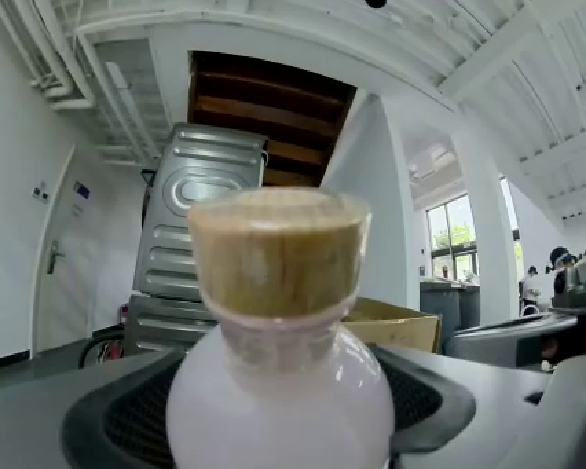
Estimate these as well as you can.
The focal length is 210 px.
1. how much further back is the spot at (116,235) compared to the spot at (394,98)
3.4 feet
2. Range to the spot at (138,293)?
2.2 feet
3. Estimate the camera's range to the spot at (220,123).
5.1 feet
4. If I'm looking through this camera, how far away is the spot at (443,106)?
4.4 feet
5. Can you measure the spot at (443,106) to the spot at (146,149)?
9.6 feet
